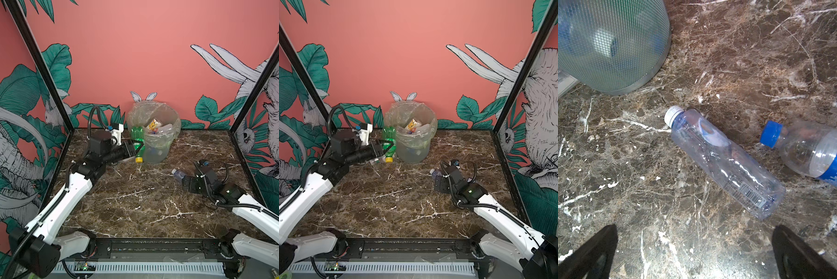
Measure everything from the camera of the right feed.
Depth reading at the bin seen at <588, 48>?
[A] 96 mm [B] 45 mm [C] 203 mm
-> C
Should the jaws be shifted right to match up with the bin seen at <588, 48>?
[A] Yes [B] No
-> B
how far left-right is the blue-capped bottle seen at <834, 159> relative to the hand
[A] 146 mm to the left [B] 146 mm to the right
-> B
